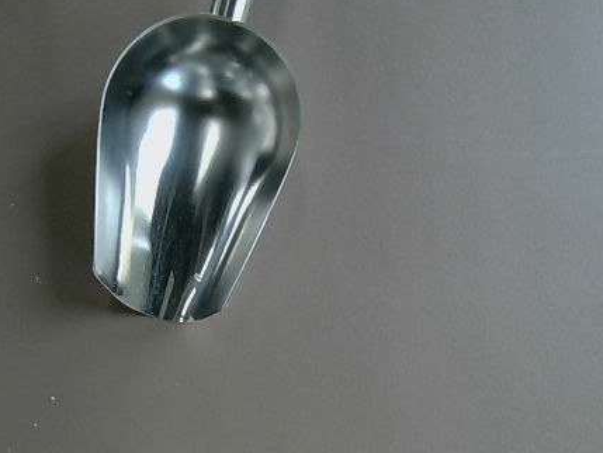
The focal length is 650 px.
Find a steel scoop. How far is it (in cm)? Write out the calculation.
Pixel: (201, 101)
Edges: (184, 320), (207, 14)
Span in the image = sqrt((207 - 184)**2 + (320 - 14)**2) = 307 px
Physical span ~ 14.8 cm
Depth = focal length * physical span / span in the image = 650 * 14.8 / 307 = 31.3 cm
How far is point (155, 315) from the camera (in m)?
0.34
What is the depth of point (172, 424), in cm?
34.2
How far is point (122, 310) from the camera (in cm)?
34.7
